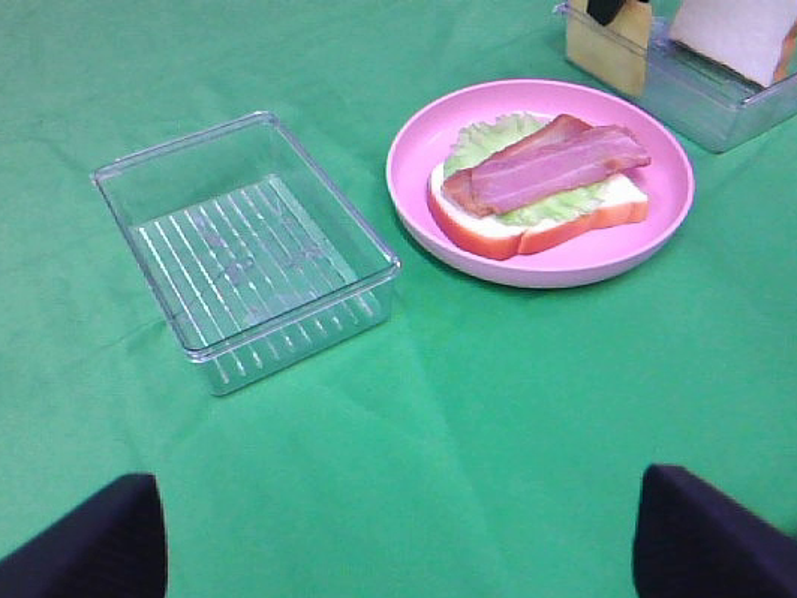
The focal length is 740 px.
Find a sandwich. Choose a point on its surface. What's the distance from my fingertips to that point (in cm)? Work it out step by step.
Where the fingertips would meet: at (396, 521), depth ~ 12.1 cm
Sandwich: at (525, 183), depth ~ 50.4 cm
Ahead = object depth - fingertip depth = 50.4 - 12.1 = 38.3 cm
Right of the fingertips ~ 8.7 cm
Down from the fingertips ~ -12.9 cm
Straight-line distance = sqrt(ahead**2 + right**2 + down**2) = sqrt(38.3**2 + 8.7**2 + (-12.9)**2) = 41.3 cm
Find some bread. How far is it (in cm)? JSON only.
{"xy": [751, 36], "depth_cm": 60.7}
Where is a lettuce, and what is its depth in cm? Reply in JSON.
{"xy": [481, 138], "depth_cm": 54.3}
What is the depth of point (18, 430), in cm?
42.3
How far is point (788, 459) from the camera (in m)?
0.400
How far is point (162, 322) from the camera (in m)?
0.473
